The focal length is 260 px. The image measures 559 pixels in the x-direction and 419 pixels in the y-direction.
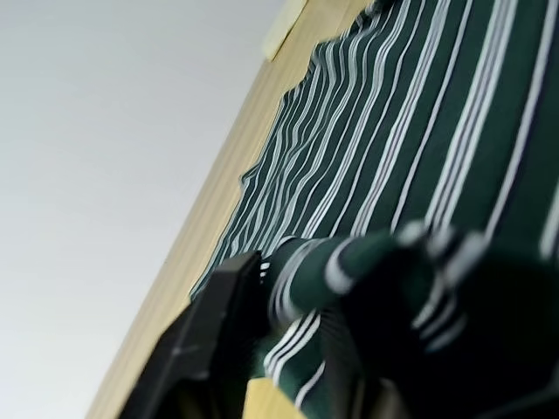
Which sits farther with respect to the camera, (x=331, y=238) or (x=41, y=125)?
(x=41, y=125)

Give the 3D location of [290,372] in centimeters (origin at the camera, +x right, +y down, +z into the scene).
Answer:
(0.2, 7.2, 12.9)

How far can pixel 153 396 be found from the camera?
4.6cm

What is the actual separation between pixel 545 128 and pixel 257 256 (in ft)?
0.349

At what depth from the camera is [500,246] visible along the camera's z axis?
0.290ft

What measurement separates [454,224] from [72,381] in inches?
30.04

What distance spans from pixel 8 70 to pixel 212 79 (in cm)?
38.0

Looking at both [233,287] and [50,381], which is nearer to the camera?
[233,287]

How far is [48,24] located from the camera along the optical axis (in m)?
0.496

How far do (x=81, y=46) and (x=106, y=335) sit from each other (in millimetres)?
604

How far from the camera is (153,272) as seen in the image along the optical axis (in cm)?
61.4

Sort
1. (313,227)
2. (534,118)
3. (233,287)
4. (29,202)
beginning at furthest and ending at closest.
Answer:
1. (29,202)
2. (313,227)
3. (534,118)
4. (233,287)

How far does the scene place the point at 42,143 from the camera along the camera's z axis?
50.3 cm

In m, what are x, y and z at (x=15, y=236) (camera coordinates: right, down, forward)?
(-0.506, 0.023, 0.490)

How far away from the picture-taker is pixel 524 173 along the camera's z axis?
89 mm

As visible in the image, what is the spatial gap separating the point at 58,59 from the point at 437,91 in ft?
2.263

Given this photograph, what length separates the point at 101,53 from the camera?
1.776 ft

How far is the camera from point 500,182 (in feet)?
0.303

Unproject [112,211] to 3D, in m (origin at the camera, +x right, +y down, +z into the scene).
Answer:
(-0.373, -0.028, 0.571)

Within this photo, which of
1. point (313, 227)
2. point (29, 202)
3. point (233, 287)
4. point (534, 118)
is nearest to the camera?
point (233, 287)

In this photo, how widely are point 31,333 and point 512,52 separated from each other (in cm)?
76.7

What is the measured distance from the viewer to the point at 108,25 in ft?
1.785
